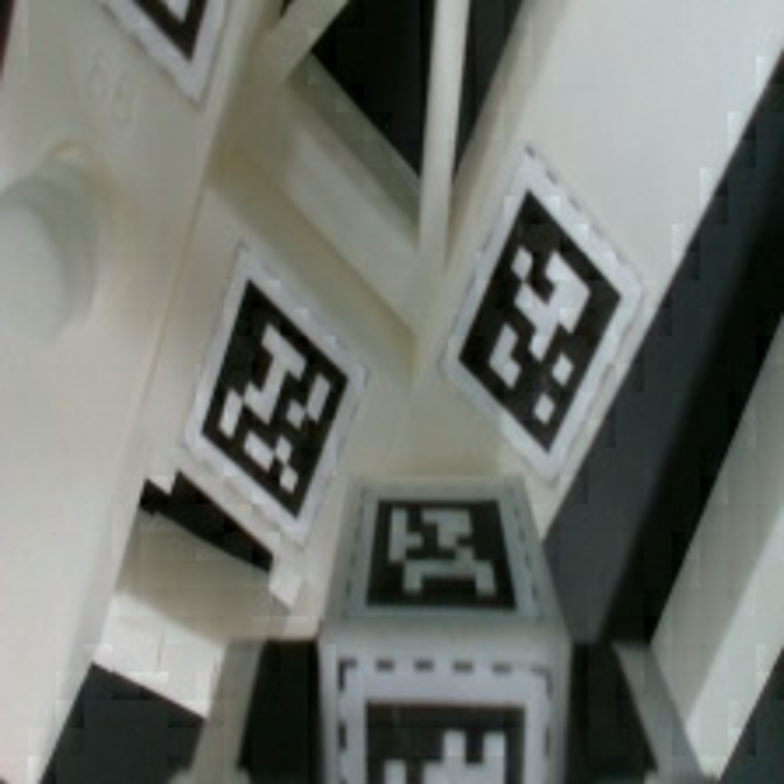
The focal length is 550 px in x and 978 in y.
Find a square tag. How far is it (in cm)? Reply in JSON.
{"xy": [547, 309], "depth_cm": 9.7}
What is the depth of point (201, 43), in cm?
8.7
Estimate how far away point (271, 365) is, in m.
0.100
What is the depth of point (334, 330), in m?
0.099
